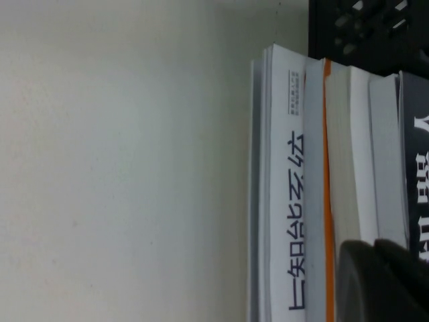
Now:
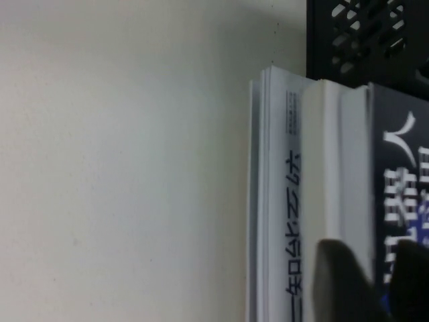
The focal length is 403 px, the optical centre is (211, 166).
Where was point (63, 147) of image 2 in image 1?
[61, 129]
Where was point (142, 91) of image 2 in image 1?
[141, 73]
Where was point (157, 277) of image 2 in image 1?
[158, 260]
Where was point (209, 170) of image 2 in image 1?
[209, 154]
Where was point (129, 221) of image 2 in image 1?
[128, 205]
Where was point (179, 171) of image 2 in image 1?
[179, 154]
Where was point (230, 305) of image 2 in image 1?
[230, 288]
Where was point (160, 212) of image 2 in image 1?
[160, 195]
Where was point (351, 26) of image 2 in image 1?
[353, 6]
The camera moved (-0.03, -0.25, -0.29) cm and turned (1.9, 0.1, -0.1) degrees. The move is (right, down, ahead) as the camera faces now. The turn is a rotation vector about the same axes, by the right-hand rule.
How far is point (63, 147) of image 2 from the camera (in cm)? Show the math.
Match in image 1: (61, 129)
Lens distortion: small
Corrected for the turn = (61, 129) rotated by (-1.9, -0.1, 0.1) degrees = (61, 142)
Shift in y = 142 - 147 = -5 px, too small to triangulate
Depth ≈ 24.5 cm
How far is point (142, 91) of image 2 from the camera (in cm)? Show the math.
Match in image 1: (141, 73)
Lens distortion: small
Corrected for the turn = (141, 73) rotated by (-1.9, -0.1, 0.1) degrees = (141, 87)
Shift in y = 87 - 91 = -4 px, too small to triangulate
Depth ≈ 28.3 cm
